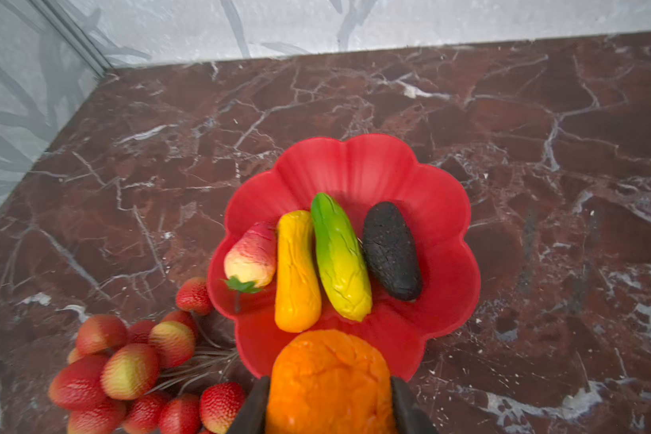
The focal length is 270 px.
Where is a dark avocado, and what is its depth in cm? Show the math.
Pixel: (389, 248)
Edges: (377, 203), (402, 300)
Apparent size = sqrt((402 - 377)^2 + (300 - 203)^2) = 100 px
Real size ≈ 9.0 cm
Depth = focal length * real size / apparent size = 270 * 9.0 / 100 = 24.3 cm
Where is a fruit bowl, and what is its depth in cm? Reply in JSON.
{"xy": [367, 170], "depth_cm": 31.1}
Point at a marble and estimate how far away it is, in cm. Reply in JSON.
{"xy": [571, 130], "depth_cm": 31.5}
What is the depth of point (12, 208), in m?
0.459
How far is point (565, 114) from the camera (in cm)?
32.7
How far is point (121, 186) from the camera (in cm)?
42.7
